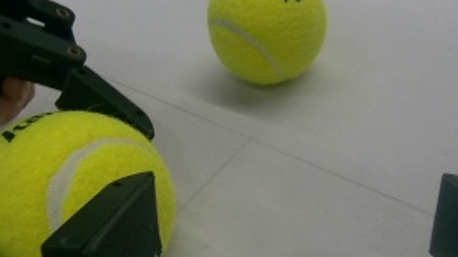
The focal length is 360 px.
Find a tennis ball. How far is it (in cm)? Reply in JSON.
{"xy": [266, 9], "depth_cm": 17.4}
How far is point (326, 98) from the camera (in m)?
0.209
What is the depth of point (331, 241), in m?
0.148
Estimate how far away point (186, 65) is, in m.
0.244
